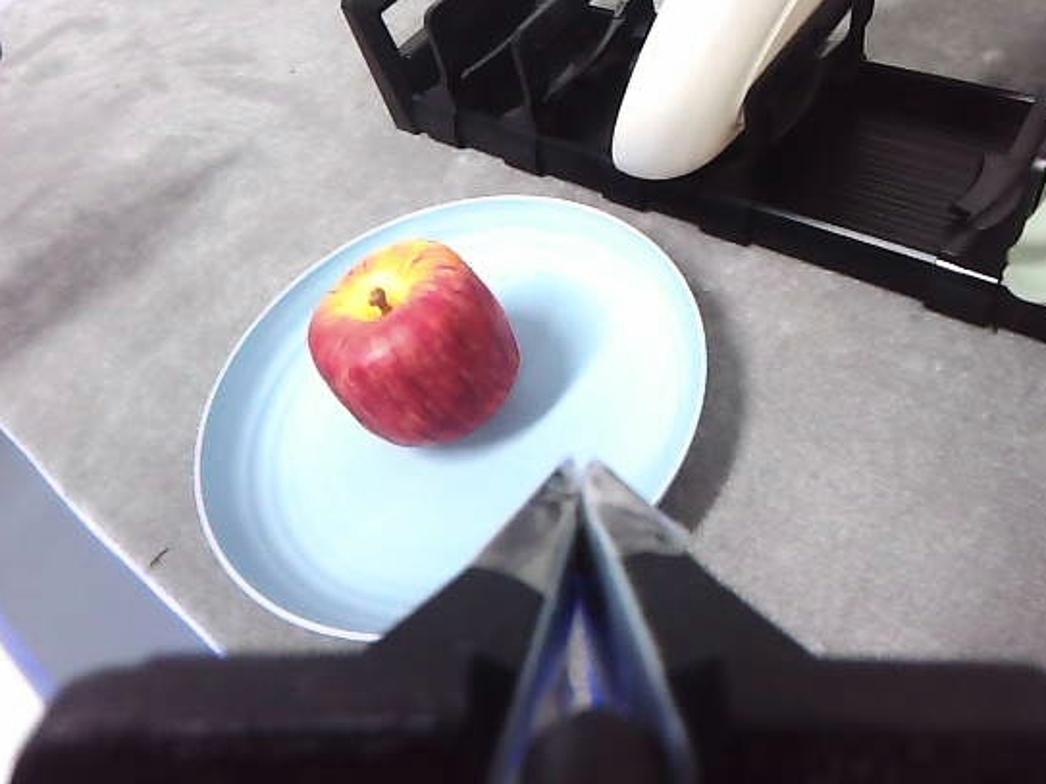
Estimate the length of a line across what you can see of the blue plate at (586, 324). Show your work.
Physical size: about 20.1 cm
Edges: (200, 517), (686, 283)
Size in pixels = sqrt((686 - 200)^2 + (517 - 283)^2) = 539 px
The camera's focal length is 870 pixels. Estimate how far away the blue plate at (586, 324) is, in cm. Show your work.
Depth = focal length * physical size / size in pixels = 870 * 20.1 / 539 = 32.4 cm
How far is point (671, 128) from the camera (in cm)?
29.5
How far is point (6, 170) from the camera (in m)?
0.545
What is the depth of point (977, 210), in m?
0.332
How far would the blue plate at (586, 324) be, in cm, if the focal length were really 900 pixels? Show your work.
Depth = focal length * physical size / size in pixels = 900 * 20.1 / 539 = 33.6 cm
